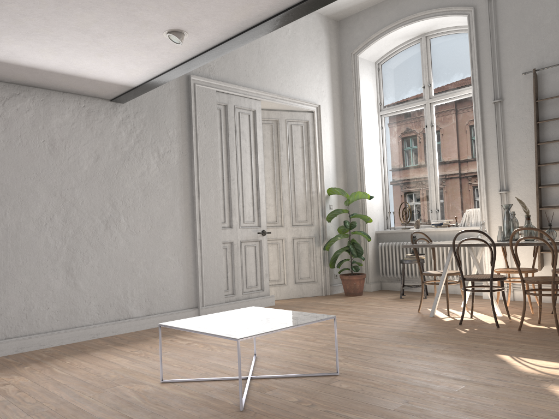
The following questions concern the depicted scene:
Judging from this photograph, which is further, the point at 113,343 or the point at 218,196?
the point at 218,196

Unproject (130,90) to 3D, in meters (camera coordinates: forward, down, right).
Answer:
(4.81, -1.23, -1.48)

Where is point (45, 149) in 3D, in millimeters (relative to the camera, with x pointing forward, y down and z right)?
(4648, -619, -2246)

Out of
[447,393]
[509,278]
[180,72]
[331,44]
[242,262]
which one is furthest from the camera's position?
[331,44]

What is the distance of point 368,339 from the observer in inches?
168

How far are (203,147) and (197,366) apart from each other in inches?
120

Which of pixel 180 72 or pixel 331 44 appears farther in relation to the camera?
pixel 331 44

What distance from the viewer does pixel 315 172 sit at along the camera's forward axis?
740 centimetres

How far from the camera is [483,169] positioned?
6.24m

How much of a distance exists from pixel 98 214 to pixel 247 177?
2.12 meters

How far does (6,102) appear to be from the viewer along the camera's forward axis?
4435 mm

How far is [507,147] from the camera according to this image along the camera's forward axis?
6074 mm

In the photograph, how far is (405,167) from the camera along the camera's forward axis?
7.68 metres

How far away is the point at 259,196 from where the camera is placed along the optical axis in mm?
6564

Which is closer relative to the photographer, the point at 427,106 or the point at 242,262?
the point at 242,262

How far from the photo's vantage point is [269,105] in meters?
6.97

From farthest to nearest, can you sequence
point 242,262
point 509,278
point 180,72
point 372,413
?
point 242,262
point 509,278
point 180,72
point 372,413

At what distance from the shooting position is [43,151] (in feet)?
15.2

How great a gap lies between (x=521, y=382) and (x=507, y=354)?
0.67 m

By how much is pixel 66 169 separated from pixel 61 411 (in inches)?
106

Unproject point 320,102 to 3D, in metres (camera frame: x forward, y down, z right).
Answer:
(7.55, -1.74, 0.63)

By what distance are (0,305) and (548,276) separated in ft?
16.3

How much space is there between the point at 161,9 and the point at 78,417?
8.31ft
